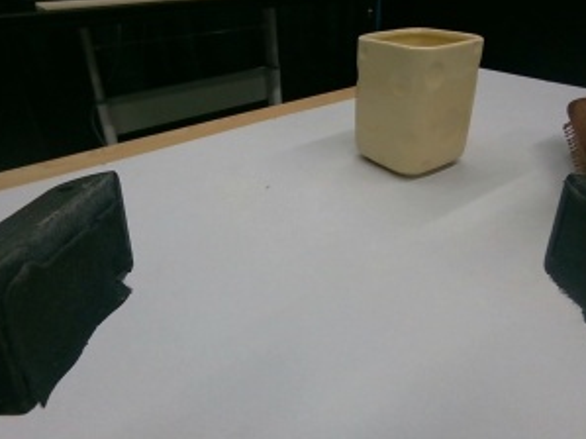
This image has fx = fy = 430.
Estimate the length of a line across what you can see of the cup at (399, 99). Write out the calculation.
Real span ≈ 9.9 cm
Endpoints: (357, 95), (472, 107)
Span in the image = √((472 − 357)² + (107 − 95)²) = 116 px
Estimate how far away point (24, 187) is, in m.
0.382
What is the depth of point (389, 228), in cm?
30.8
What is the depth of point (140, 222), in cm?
32.2
